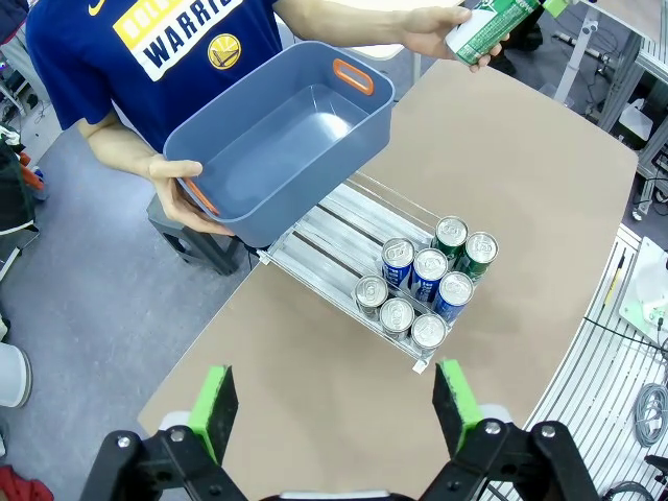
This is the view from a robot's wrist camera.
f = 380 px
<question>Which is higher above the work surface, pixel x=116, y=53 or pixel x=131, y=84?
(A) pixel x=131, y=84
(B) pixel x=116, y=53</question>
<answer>B</answer>
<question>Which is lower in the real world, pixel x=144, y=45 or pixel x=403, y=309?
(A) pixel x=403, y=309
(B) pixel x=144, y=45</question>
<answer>A</answer>
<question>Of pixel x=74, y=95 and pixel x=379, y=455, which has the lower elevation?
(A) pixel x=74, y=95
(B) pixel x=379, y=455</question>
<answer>B</answer>
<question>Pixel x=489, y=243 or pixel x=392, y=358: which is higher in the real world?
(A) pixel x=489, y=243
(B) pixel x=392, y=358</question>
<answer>A</answer>
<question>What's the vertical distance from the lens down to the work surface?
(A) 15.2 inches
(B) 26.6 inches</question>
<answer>B</answer>
